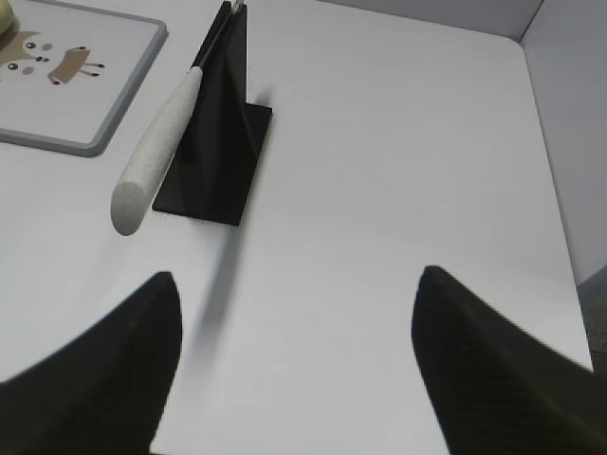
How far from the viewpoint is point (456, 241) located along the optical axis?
1.417 ft

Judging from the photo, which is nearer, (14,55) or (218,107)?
(218,107)

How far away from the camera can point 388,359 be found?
361mm

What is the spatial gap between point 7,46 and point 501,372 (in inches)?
23.62

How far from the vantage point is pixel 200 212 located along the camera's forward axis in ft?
1.344

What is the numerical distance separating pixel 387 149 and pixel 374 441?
282mm

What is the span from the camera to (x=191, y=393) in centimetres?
33.1

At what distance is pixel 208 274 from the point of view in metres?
0.386

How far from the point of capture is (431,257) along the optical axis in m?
0.419

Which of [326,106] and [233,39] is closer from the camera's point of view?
[233,39]

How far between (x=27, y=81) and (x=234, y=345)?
14.04 inches

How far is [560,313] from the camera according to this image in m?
0.400

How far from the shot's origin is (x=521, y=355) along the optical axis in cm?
7.8

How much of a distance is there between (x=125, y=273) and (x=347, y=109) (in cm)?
29.1

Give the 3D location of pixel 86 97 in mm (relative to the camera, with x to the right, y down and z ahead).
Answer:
(-224, -116, 481)

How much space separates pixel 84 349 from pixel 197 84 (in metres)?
0.265

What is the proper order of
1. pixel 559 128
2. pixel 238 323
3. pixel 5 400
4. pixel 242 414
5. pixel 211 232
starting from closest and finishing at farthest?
pixel 5 400, pixel 242 414, pixel 238 323, pixel 211 232, pixel 559 128

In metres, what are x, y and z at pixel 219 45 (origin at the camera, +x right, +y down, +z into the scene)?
(-0.066, -0.128, 0.362)

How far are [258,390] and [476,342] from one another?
0.280m

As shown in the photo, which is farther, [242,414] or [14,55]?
[14,55]

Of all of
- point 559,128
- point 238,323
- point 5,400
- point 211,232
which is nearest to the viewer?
point 5,400

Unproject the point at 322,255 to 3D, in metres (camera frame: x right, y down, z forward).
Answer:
(0.016, 0.040, 0.408)

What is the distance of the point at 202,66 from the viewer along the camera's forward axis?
334 millimetres
